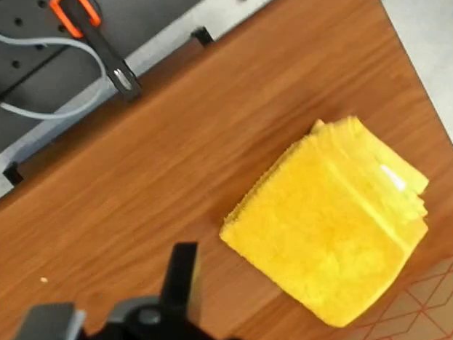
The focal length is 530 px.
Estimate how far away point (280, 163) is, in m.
0.518
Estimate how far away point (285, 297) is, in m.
0.583
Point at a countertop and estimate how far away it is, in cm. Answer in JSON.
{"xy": [138, 177], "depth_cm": 49.4}
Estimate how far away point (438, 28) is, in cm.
116.5
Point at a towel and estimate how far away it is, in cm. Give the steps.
Pixel: (326, 221)
Opposite edges: (278, 286), (394, 151)
Size in pixels = √((394 − 278)² + (286 − 151)²) = 178 px
Real size ≈ 18.3 cm
Distance = focal length × real size ÷ size in pixels = 530 × 18.3 ÷ 178 = 54.5 cm
